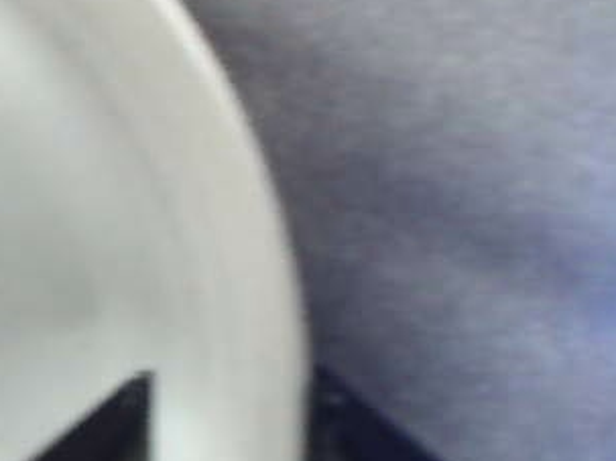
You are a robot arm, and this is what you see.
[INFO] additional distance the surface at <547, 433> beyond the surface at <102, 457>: 0.056 m
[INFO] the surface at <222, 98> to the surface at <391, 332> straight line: 0.049 m
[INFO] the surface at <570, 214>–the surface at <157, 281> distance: 0.069 m
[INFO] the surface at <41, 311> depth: 0.163 m
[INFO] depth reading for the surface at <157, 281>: 0.157 m
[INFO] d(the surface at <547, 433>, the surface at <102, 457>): 0.084 m
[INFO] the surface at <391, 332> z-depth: 0.158 m
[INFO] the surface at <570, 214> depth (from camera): 0.152 m
